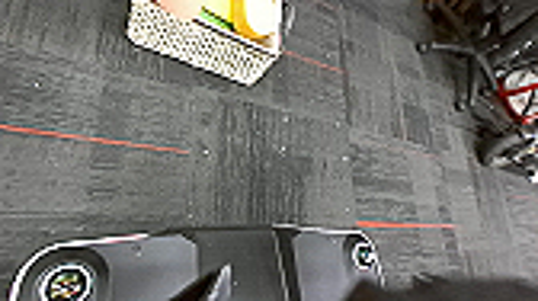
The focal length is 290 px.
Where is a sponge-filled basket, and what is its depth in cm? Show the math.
Location: (206, 46)
Opposite edges: (129, 24), (271, 63)
Size in the image = √((271 − 129)² + (63 − 24)²) = 147 px
Real size ≈ 38.3 cm
Depth = focal length × real size / size in the image = 290 × 38.3 / 147 = 75.6 cm
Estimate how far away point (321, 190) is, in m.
0.998
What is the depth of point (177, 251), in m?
0.461
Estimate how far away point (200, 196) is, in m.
0.779
